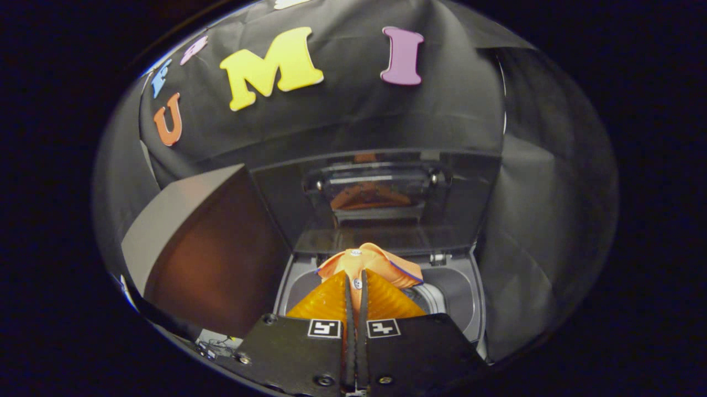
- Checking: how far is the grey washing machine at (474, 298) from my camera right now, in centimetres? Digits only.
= 23.7
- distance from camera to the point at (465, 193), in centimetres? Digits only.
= 25.3
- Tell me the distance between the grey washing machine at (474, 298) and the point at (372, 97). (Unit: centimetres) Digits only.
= 68.3
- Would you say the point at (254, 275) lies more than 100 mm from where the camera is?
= Yes.
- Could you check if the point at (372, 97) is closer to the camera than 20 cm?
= No.
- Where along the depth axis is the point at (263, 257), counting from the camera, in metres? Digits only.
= 0.305
